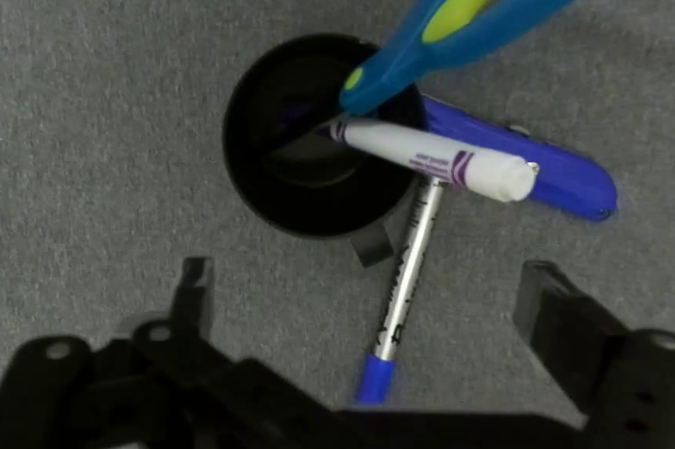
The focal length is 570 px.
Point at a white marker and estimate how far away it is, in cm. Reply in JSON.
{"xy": [494, 172], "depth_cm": 18.1}
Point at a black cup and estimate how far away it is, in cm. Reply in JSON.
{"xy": [324, 190], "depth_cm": 30.1}
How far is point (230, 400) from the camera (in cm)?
8.8
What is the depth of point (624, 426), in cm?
8.4
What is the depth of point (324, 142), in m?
0.305
